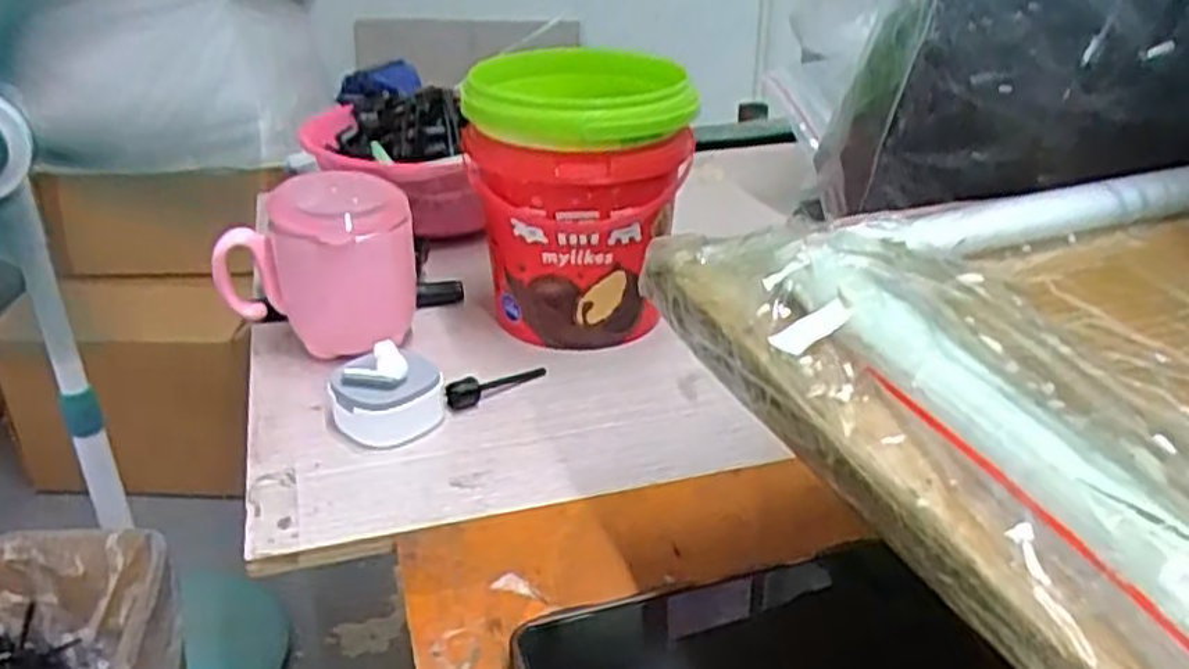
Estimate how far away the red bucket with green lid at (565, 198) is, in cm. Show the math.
Edge pixels: (579, 46), (579, 350)
Physical size ≈ 19.0 cm
Size in the image = 350 − 46 = 304 px
Focal length ≈ 940 px
Depth = focal length × physical size ÷ size in the image = 940 × 19.0 ÷ 304 = 58.8 cm
